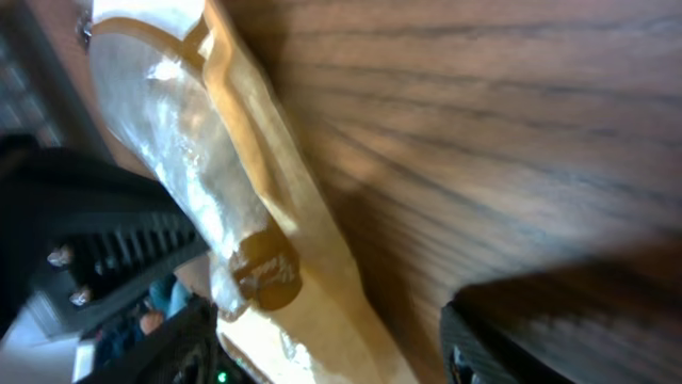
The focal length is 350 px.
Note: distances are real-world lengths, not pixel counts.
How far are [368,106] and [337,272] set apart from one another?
60 millimetres

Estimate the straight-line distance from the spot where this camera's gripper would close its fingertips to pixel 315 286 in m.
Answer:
0.023

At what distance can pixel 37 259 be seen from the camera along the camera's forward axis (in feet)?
0.406

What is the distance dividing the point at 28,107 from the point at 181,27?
1.464 ft

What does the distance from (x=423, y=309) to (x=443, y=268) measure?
22mm

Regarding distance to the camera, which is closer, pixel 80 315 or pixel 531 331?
pixel 531 331

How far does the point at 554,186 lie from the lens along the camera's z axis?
0.202 feet

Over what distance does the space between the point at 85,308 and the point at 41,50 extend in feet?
1.425

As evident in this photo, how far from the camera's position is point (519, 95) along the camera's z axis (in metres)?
0.059

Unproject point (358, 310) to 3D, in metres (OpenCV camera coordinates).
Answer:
(0.007, 0.042, 0.121)

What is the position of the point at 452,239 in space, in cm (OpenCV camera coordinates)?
(2.8, 1.2, 8.5)

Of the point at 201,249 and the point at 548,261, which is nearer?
the point at 548,261

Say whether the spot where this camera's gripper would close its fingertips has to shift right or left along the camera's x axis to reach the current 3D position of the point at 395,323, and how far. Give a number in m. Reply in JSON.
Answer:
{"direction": "right", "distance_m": 0.021}

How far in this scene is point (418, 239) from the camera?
9.5 cm

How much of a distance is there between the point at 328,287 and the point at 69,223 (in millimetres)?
96

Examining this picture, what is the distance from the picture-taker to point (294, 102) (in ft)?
0.350

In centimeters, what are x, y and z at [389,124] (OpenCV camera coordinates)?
(1.2, -1.6, 8.3)

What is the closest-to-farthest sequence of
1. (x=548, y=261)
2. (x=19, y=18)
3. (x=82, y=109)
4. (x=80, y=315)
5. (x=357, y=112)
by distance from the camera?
(x=548, y=261) → (x=357, y=112) → (x=80, y=315) → (x=19, y=18) → (x=82, y=109)

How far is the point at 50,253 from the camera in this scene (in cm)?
12.9

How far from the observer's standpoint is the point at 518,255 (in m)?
0.074

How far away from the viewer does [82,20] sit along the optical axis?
0.252 m

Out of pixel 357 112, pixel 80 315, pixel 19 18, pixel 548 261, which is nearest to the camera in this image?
pixel 548 261

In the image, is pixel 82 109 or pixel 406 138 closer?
pixel 406 138

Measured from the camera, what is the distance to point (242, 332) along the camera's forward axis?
0.418 ft

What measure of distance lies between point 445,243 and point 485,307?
0.064 feet

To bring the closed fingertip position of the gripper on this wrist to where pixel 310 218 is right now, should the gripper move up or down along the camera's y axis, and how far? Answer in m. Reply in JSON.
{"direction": "up", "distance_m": 0.026}

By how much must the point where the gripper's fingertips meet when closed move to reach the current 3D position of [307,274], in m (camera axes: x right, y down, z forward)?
(-0.010, -0.007, 0.021)
